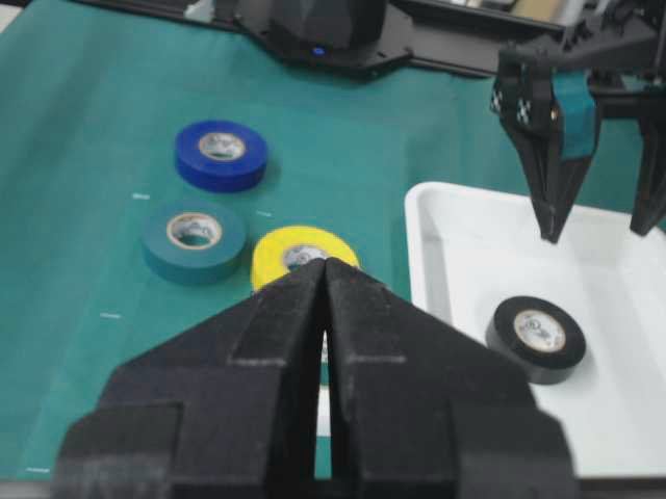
**What depth would a depth sensor at the camera report for pixel x=279, y=398?**
6 centimetres from the camera.

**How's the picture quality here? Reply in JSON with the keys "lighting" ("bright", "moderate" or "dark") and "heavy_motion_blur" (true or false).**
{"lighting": "moderate", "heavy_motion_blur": false}

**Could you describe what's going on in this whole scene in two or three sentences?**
Several rolls of tape in different colours sit on a green work surface, and a black roll lies in a white tray on the right. A dark gripper reaches in from the bottom of the view, while another dark robotic gripper hangs over the tray at the upper right.

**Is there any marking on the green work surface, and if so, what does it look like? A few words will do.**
Short, pale dashes

**At what distance from the camera does the black tape at x=506, y=335 appear?**
Roughly 46 centimetres from the viewpoint.

